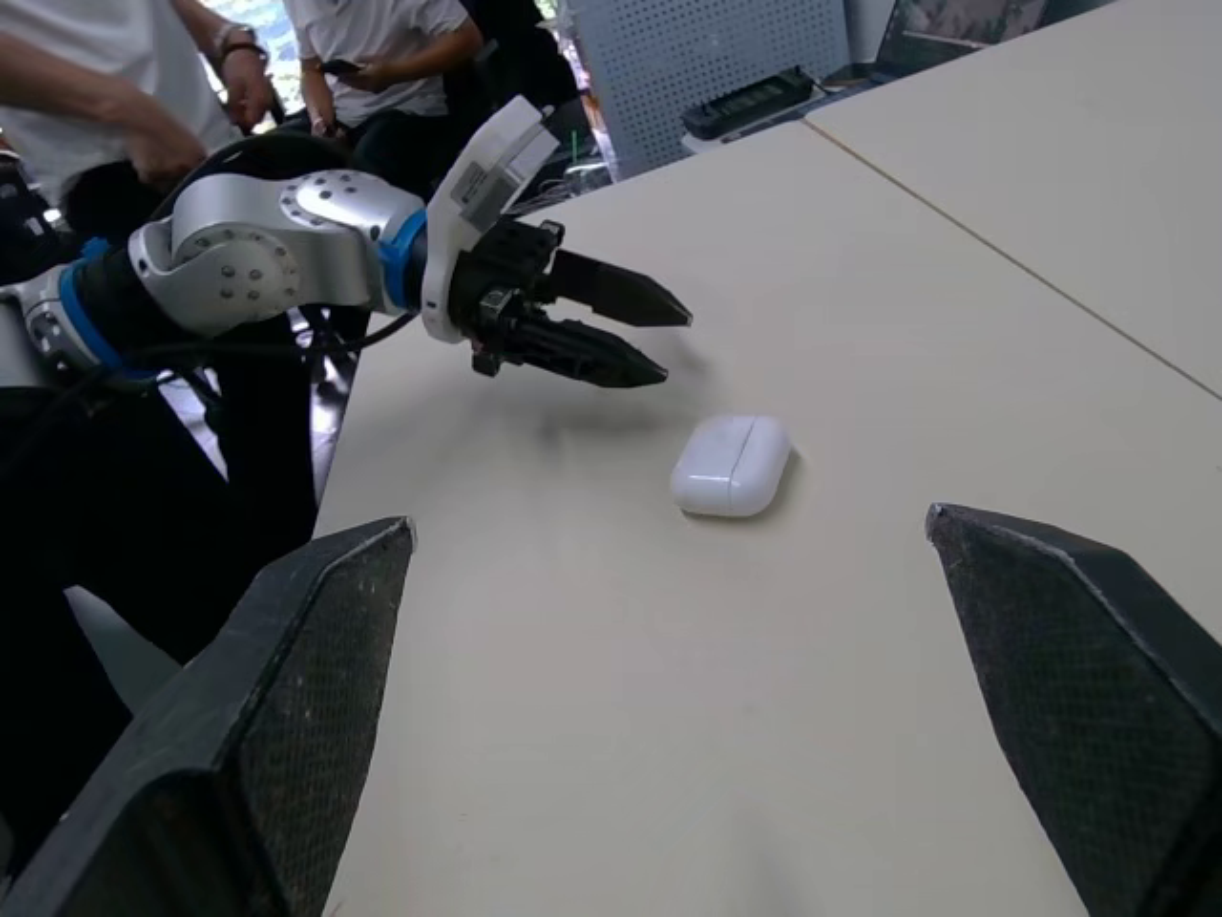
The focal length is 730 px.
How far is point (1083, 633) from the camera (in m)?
0.07
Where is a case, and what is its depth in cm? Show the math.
Position in the image: (730, 469)
Edges: (678, 461), (784, 470)
Apparent span = √((784 − 678)² + (470 − 461)²) = 106 px
Real span ≈ 4.6 cm
Distance from the camera = focal length × real span / apparent span = 730 × 4.6 / 106 = 31.7 cm
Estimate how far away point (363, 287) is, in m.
0.36
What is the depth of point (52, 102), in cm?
89.0
